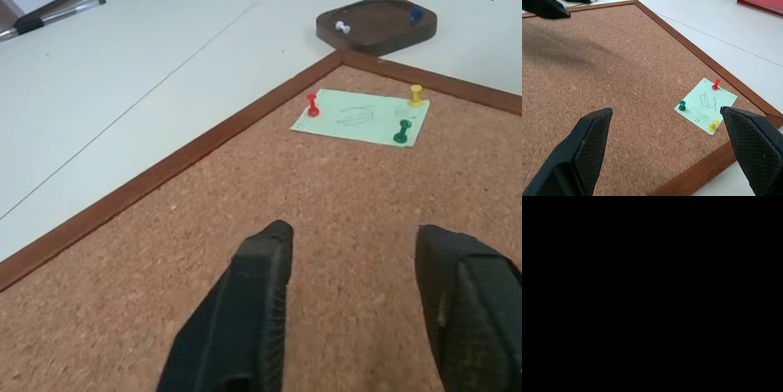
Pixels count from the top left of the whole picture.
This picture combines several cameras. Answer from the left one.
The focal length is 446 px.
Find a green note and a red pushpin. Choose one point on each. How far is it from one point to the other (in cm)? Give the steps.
Green note: pixel (359, 117), depth ≈ 27.4 cm
Red pushpin: pixel (312, 105), depth ≈ 27.8 cm
Offset in the image plane ≈ 3.1 cm
Depth offset = 27.8 - 27.4 = 0.4 cm
Total distance = √(offset in the image plane² + depth offset²) = √(3.1² + 0.4²) = 3.1 cm
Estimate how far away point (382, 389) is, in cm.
15.0
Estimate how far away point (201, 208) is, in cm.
22.9
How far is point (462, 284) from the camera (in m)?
0.077
